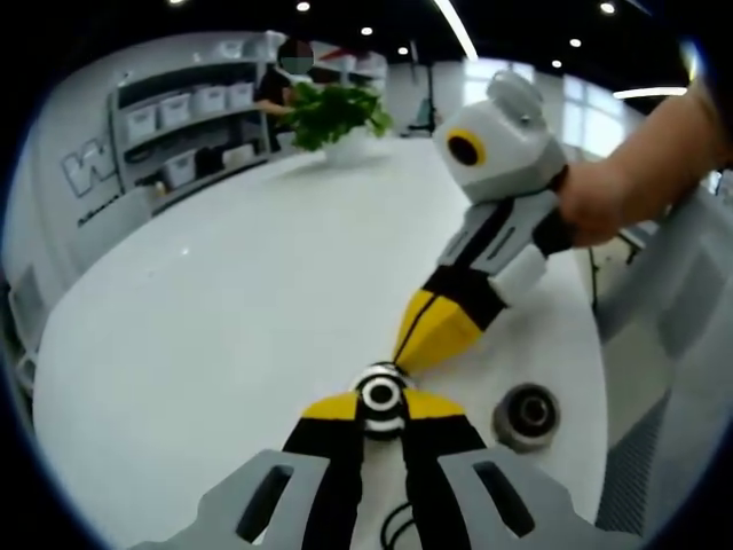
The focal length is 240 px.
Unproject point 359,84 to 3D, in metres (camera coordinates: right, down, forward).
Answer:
(-0.245, -2.978, 2.794)

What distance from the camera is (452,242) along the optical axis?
16.9 centimetres

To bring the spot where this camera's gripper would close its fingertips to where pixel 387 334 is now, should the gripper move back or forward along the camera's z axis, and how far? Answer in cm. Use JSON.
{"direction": "forward", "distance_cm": 6.6}

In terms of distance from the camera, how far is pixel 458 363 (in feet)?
0.509

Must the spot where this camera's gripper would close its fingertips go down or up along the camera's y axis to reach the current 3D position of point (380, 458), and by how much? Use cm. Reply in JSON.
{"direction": "down", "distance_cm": 3.9}

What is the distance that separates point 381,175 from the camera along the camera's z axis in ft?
1.860

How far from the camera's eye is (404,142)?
4.012ft

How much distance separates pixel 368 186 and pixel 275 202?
0.203 m

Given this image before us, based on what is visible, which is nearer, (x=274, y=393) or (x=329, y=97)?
(x=274, y=393)

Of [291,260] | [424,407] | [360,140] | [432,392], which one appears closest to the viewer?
[424,407]

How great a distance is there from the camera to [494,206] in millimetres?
150

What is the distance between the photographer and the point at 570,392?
11.9 centimetres

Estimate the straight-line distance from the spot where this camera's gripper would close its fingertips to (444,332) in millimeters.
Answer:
45

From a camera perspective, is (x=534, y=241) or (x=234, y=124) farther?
(x=234, y=124)

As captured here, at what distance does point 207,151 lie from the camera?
1.508 m

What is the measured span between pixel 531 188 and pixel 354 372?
164mm

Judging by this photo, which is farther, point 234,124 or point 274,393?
point 234,124

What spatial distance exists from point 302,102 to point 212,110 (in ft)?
5.106

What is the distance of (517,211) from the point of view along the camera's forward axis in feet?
0.403

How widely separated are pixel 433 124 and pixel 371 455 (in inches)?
83.11

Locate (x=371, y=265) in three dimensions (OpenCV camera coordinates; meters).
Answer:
(-0.004, -0.017, 0.255)

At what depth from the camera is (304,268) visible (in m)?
0.259

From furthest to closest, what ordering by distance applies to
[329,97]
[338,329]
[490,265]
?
[329,97], [338,329], [490,265]

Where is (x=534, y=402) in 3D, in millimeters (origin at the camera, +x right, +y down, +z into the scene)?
(90, 69, 104)

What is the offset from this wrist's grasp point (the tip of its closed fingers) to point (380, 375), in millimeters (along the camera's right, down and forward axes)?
(0, -5, 17)

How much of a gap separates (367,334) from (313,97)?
2.380 ft

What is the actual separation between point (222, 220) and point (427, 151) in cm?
83.8
